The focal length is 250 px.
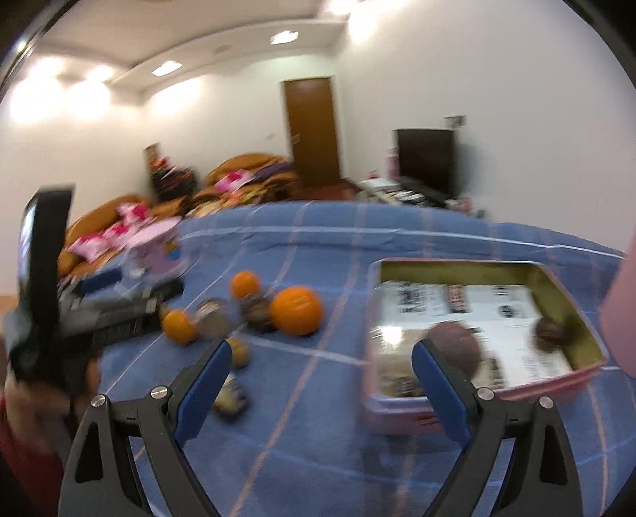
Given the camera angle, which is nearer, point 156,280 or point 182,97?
point 156,280

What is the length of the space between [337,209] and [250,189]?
2909 mm

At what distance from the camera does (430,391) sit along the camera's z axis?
0.084 metres

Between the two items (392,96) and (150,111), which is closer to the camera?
(392,96)

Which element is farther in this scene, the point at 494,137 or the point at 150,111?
the point at 150,111

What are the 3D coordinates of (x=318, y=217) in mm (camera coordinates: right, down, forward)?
(-3, -79, 336)

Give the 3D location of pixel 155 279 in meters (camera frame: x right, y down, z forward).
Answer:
(-0.266, 0.009, 0.328)

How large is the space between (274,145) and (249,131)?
20.78 inches

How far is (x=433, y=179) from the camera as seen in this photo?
4.803 ft

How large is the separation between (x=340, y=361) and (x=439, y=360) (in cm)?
11.7

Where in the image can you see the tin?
[572, 302]

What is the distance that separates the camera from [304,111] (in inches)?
139.52

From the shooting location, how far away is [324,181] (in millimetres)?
4252

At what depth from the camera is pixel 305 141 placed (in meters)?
3.813

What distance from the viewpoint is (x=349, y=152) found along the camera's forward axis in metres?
3.735

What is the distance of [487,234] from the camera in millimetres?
247

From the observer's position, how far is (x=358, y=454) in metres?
0.121
